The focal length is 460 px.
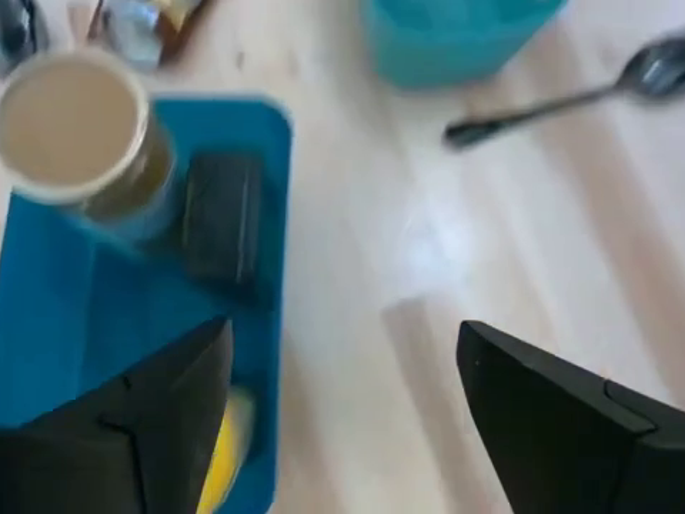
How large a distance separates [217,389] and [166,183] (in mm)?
116

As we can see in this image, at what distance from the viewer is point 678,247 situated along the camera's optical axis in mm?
281

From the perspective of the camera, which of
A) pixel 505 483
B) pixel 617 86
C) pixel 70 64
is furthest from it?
pixel 617 86

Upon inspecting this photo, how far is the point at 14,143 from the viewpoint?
15.3 cm

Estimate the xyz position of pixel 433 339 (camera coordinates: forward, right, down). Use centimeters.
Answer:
(25.9, 4.9, 4.5)

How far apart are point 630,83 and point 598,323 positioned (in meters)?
0.150

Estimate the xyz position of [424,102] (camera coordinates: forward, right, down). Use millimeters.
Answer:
(291, 50, -96)

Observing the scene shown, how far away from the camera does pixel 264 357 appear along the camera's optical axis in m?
0.249

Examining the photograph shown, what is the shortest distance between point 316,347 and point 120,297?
0.113m

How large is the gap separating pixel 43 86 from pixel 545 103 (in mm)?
273

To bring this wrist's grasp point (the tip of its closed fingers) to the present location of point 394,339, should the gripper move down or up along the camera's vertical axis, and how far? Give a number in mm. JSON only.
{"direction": "down", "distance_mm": 26}

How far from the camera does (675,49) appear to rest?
0.951ft

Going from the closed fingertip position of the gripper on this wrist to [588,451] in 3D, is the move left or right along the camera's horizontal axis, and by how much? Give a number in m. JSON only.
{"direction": "right", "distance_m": 0.033}

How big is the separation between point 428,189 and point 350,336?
9.8cm

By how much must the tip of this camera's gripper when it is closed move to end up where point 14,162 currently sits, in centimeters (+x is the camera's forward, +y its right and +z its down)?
(4.1, -11.5, -5.2)

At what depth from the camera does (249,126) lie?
226mm

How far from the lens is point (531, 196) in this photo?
282mm

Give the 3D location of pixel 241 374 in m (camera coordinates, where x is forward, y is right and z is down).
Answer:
(0.246, -0.055, 0.064)

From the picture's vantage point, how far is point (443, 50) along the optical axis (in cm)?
24.0

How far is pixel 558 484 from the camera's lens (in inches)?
2.86

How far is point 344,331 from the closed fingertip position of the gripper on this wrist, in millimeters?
148

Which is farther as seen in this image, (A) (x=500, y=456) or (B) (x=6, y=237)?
(B) (x=6, y=237)

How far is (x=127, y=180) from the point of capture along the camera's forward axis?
15.9 centimetres

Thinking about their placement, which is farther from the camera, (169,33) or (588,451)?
(169,33)

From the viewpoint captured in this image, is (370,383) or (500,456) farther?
(370,383)

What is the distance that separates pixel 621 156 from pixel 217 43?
259 millimetres

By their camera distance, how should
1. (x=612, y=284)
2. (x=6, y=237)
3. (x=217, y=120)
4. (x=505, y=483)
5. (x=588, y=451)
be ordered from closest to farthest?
(x=588, y=451) → (x=505, y=483) → (x=6, y=237) → (x=217, y=120) → (x=612, y=284)
